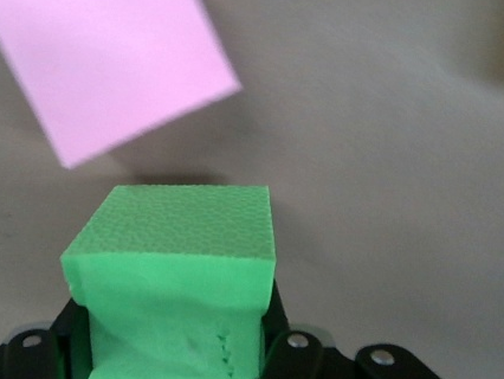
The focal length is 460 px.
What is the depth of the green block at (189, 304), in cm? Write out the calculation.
Real size ~ 5.1 cm
Opposite edges: (83, 304), (267, 304)
Size in pixels = 267 - 83 = 184 px
Depth = focal length * real size / size in pixels = 460 * 5.1 / 184 = 12.8 cm
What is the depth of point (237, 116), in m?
0.20
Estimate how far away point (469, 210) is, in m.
0.21
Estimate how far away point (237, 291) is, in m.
0.12
